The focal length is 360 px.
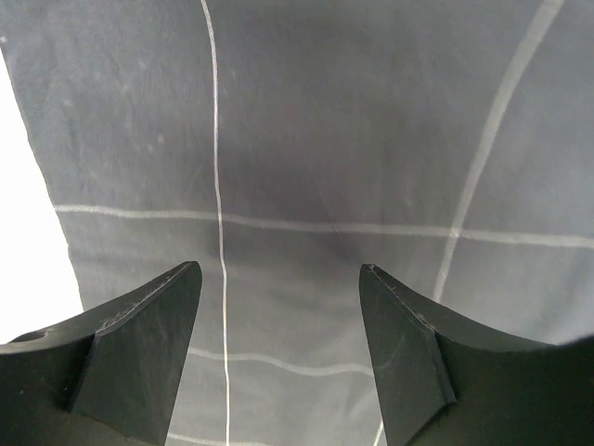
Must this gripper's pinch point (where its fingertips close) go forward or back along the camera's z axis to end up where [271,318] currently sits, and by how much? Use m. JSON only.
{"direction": "forward", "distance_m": 0.030}

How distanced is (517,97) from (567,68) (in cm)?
1.5

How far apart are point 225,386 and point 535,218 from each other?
0.18 meters

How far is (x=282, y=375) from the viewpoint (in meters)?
0.20

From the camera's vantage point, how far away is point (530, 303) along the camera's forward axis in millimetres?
160

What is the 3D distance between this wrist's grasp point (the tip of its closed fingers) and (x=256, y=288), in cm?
2.6

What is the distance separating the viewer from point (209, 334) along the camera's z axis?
190mm

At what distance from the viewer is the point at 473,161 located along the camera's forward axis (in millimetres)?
130

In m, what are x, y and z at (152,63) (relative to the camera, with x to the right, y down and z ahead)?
(-0.048, -0.057, 0.123)

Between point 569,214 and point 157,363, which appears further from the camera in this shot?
point 569,214

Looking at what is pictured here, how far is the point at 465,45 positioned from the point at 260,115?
2.75 inches

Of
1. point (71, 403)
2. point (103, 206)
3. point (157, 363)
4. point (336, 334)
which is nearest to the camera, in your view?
point (71, 403)

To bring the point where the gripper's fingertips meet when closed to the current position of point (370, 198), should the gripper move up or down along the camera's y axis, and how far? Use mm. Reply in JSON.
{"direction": "up", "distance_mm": 29}

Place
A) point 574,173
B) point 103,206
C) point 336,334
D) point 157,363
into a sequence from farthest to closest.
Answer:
point 336,334, point 103,206, point 574,173, point 157,363

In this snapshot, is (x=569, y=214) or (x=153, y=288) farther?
(x=569, y=214)

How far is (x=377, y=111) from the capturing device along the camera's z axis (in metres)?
0.12

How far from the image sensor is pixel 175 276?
12.3 centimetres

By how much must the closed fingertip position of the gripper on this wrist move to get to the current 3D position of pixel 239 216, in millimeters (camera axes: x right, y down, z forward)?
(-16, -22, 2)

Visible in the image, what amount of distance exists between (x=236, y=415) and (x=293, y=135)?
0.597 feet

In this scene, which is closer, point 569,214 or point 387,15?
point 387,15

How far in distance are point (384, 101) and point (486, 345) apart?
8.6cm

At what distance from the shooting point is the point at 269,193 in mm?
145

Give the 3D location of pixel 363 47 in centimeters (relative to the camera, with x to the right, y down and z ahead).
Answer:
(2.3, -5.8, 11.5)

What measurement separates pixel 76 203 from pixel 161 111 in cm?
6.1

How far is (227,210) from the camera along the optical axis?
150 millimetres

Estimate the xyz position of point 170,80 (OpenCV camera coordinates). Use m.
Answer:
(-0.043, -0.052, 0.126)

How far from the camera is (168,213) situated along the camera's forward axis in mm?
154
